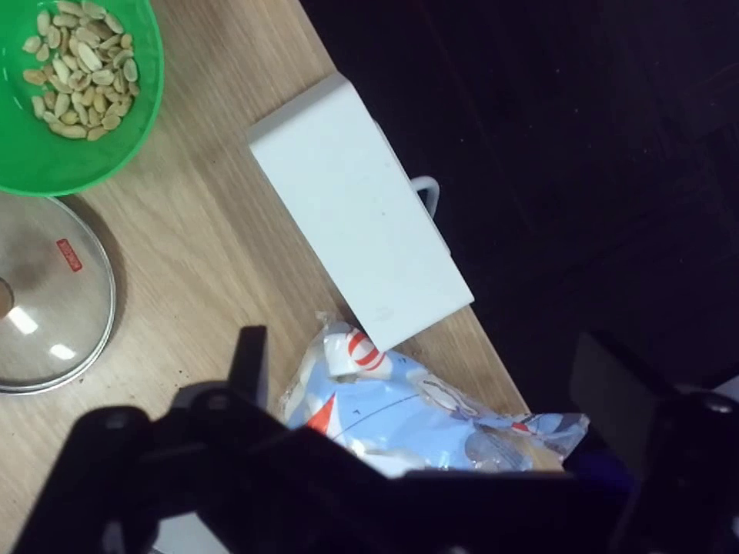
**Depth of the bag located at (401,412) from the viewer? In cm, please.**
39.5

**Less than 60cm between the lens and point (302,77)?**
yes

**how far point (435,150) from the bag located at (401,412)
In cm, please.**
88.2

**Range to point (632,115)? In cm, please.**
122.6

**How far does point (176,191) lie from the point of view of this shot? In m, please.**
0.406

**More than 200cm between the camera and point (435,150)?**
no

